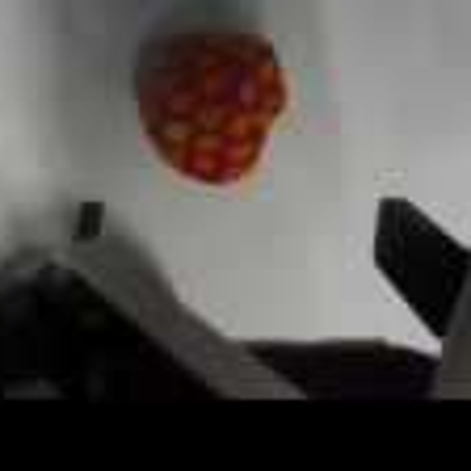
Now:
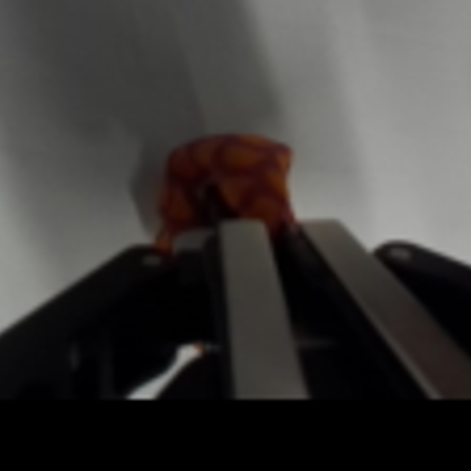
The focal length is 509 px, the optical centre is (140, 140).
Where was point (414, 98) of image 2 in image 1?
[384, 22]
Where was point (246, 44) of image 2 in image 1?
out of view
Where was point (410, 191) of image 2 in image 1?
[375, 96]
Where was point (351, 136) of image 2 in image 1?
[332, 49]
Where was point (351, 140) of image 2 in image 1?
[332, 52]
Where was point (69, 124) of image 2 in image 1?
[118, 23]
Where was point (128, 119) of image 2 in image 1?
[162, 23]
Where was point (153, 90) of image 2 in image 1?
[183, 1]
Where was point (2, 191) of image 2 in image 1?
[63, 72]
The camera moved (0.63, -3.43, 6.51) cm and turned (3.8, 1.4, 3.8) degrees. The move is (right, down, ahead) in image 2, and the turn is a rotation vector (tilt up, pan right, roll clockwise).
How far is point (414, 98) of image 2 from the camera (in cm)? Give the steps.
Same point in image 1: (384, 22)
Lens distortion: small
Corrected for the turn = (384, 22) rotated by (-3.8, -1.4, -3.8) degrees = (359, 43)
Shift in x = 359 - 414 = -55 px
Pixels from centre = 359 - 140 = 219 px
Depth = (focal length * move right - pixels from centre * move ahead) / shift = (509 * 0.63 - 219 * 6.51) / (-55) = (320.67 - 1425.69) / (-55) = -1105.02 / (-55) = 20.1 cm
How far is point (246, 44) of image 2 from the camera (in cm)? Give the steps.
Same point in image 1: out of view, so can't triangulate
Depth by eye ≈ 19.2 cm
